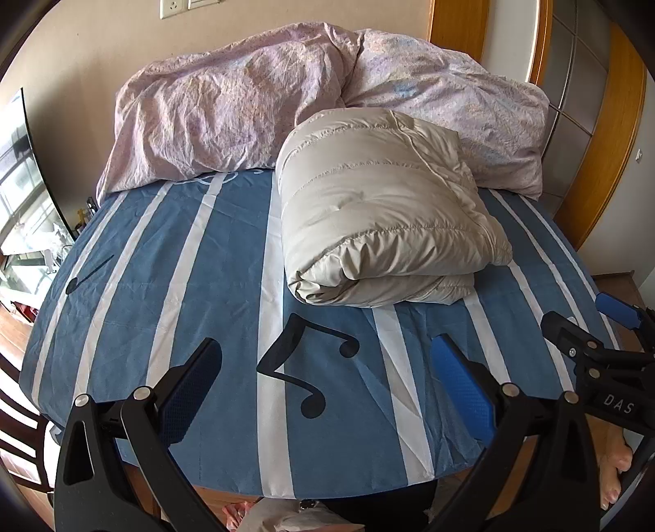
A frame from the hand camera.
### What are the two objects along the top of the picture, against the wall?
They are pillows in pale pinkish, patterned covers.

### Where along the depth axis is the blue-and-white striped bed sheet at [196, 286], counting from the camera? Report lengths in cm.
29.2 centimeters

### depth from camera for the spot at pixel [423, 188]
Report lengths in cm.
23.2 centimeters

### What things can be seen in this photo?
There is a bed with a sheet, two pillows and a folded quilted item, along with a wooden chair, a screen-like panel, a wall outlet, black gripper arms and part of a person's foot.

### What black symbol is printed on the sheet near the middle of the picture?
It is a musical note.

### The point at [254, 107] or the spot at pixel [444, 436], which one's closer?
the spot at pixel [444, 436]

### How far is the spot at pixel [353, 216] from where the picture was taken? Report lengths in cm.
20.8 centimeters

